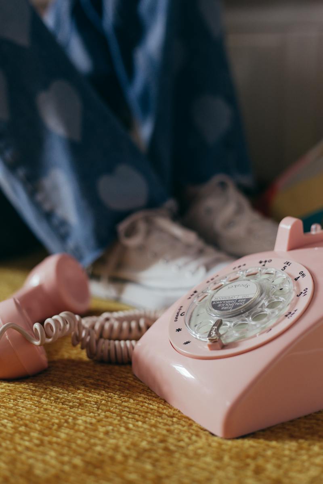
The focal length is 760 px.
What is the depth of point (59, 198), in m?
0.769
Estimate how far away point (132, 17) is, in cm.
84.5
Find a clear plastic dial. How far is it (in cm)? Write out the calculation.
Position in the image: (240, 304)
Edges: (186, 326), (292, 283)
Size in pixels = sqrt((292 - 186)^2 + (326 - 283)^2) = 114 px
Physical size ≈ 8.5 cm
Depth = focal length * physical size / size in pixels = 760 * 8.5 / 114 = 56.7 cm
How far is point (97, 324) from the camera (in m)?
0.643
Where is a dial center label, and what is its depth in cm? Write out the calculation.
Position in the image: (234, 295)
Edges: (211, 306), (257, 285)
Size in pixels = sqrt((257 - 211)^2 + (306 - 285)^2) = 51 px
Physical size ≈ 3.9 cm
Depth = focal length * physical size / size in pixels = 760 * 3.9 / 51 = 58.1 cm
